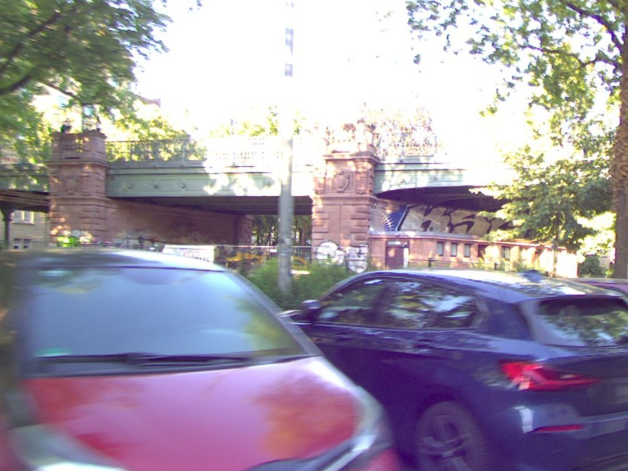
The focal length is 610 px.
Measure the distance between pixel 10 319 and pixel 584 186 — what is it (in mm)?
16893

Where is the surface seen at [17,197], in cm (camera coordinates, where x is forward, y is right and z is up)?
(4144, -1872, 228)

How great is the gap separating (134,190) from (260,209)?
10475mm

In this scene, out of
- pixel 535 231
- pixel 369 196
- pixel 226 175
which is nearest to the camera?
pixel 535 231

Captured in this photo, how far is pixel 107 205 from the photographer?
3472 centimetres

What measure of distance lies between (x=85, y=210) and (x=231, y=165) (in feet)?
26.8

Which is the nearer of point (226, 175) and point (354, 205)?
point (354, 205)

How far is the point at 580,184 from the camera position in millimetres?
17627

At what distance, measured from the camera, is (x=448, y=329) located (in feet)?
13.0

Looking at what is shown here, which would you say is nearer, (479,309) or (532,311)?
(532,311)

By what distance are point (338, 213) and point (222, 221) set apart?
48.0ft

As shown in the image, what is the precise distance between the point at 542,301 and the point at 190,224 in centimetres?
3682

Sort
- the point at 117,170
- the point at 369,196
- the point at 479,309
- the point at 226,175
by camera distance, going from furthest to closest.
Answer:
the point at 117,170 > the point at 226,175 > the point at 369,196 > the point at 479,309

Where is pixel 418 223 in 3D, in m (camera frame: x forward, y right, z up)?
(31.18, 5.41, 0.63)

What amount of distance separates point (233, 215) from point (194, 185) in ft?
31.4

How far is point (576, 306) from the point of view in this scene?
3.72 m

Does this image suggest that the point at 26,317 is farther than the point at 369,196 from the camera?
No

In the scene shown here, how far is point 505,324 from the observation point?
11.8ft

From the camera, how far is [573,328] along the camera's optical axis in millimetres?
3505

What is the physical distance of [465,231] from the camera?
109ft

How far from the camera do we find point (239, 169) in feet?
105

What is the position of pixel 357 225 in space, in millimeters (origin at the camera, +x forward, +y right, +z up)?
(28449, 2058, 446)

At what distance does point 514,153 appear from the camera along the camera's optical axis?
18.9 m
